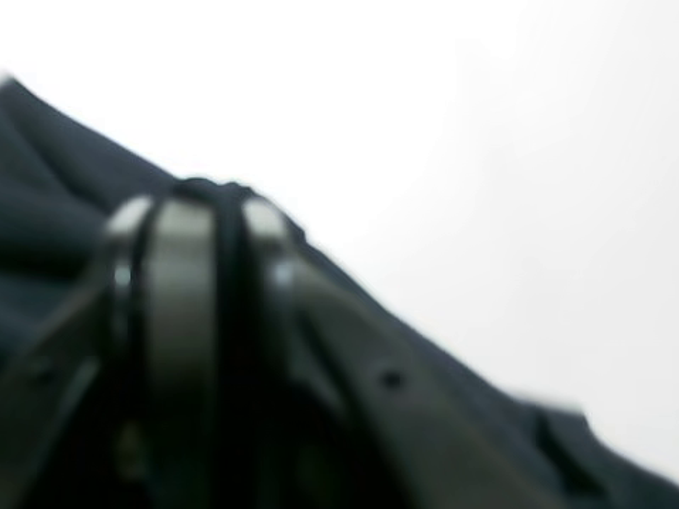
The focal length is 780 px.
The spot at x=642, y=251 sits 31.3 centimetres from the camera.
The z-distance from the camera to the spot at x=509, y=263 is 28.5 centimetres.
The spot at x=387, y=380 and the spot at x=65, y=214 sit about 15.3 centimetres from each other.
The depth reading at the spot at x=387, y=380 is 8.5 centimetres.
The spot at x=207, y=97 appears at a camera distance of 25.5 centimetres.
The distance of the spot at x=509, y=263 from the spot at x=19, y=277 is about 16.7 centimetres.
